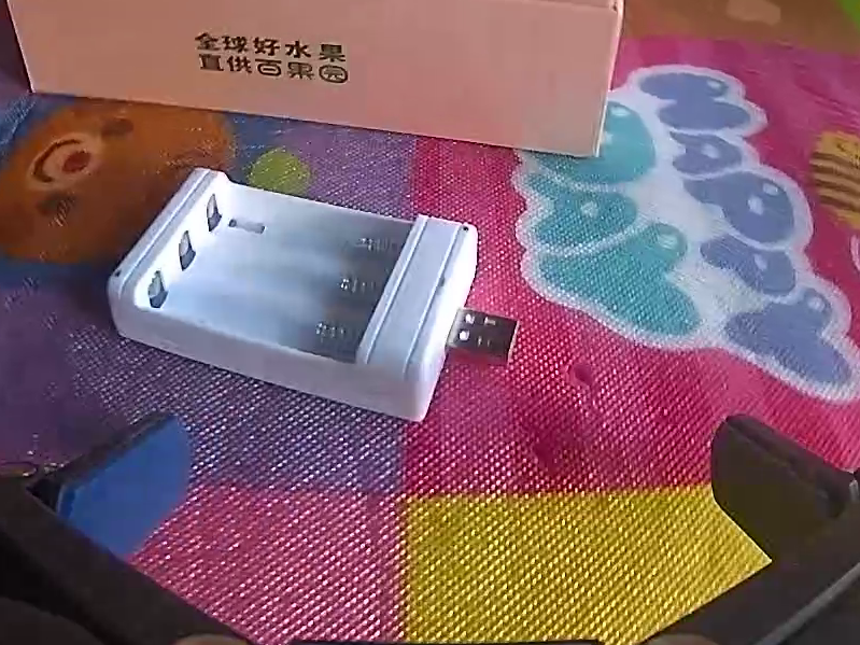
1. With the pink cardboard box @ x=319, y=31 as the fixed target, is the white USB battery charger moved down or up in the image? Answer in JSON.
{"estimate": "up"}
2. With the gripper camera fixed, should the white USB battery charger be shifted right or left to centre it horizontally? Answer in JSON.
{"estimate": "right"}
